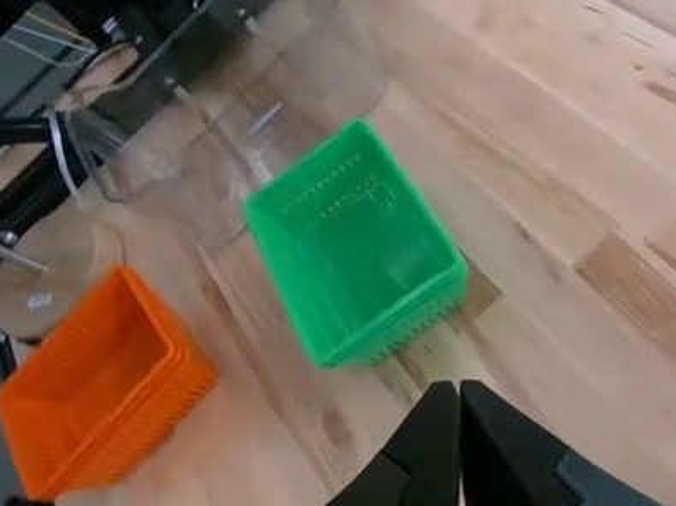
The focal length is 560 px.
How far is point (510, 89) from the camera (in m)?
0.446
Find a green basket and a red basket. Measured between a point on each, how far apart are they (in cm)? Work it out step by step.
Green basket: at (355, 264), depth ~ 43.3 cm
Red basket: at (108, 385), depth ~ 47.5 cm
Gap across the image ~ 23.9 cm
Depth gap = 47.5 - 43.3 = 4.2 cm
Distance = sqrt(gap across the image**2 + depth gap**2) = sqrt(23.9**2 + 4.2**2) = 24.3 cm
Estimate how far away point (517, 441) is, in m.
0.077
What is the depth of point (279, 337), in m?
0.446
